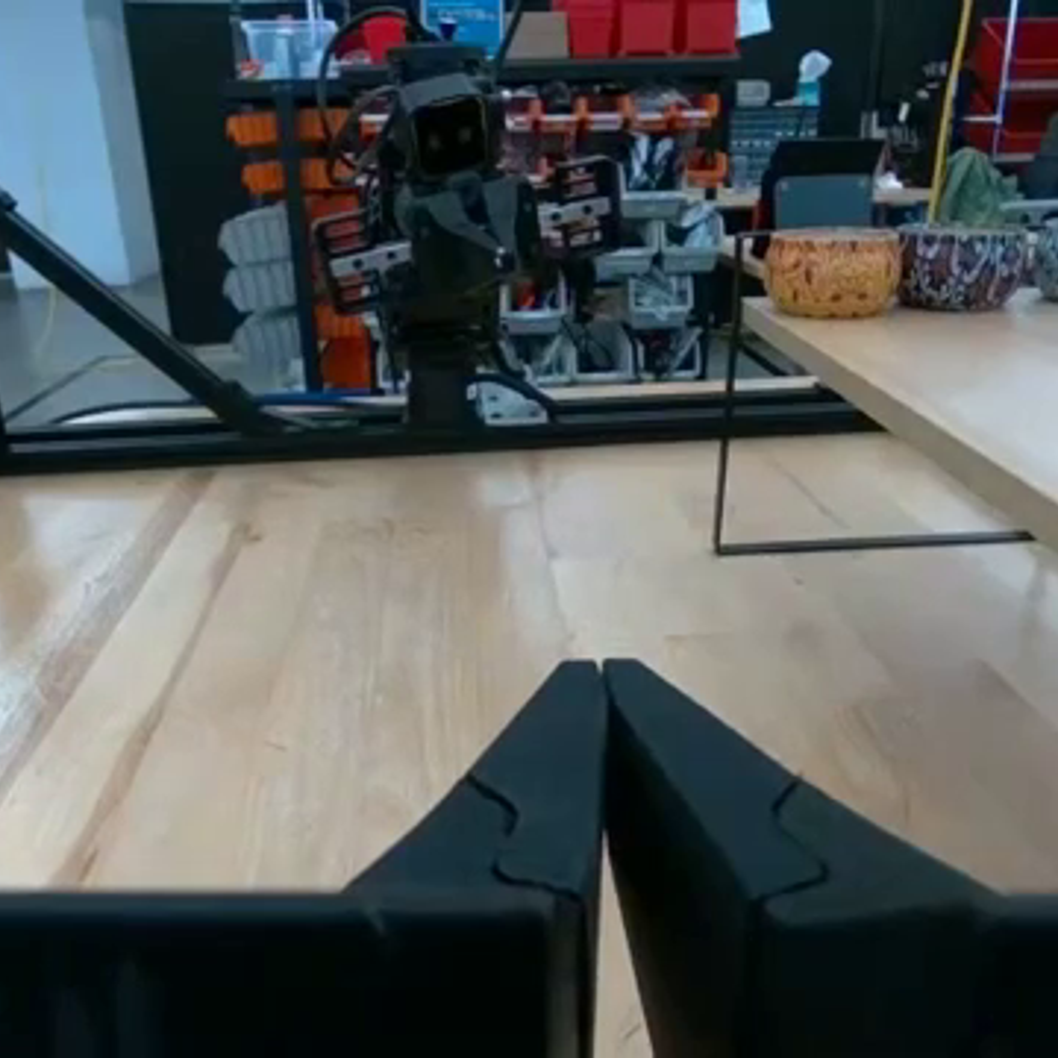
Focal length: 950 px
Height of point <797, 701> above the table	0cm
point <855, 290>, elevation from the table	16cm
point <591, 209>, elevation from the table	18cm
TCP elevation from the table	18cm
